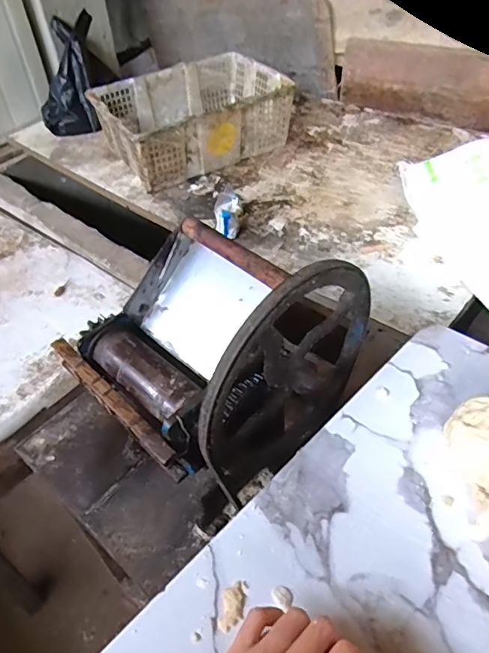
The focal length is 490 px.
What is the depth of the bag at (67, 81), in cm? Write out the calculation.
Edges: (57, 16), (67, 136)
Real size ≈ 36.0 cm
Size in the image = √((67 - 57)² + (136 - 16)²) = 120 px
Depth = focal length × real size / size in the image = 490 × 36.0 / 120 = 147.0 cm
